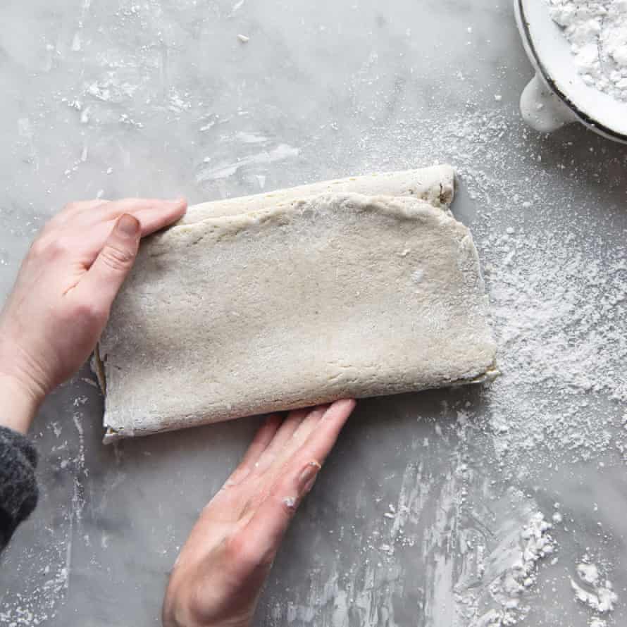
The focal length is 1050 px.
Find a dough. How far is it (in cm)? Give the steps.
Position in the image: (294, 309)
Opposite edges: (99, 349), (480, 272)
Size in the image = sqrt((480 - 99)^2 + (349 - 272)^2) = 389 px
True size: about 29.0 cm
Distance = focal length * true size / size in the image = 1050 * 29.0 / 389 = 78.3 cm
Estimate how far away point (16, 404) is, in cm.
77.2
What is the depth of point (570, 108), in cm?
77.6
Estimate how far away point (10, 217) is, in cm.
84.7
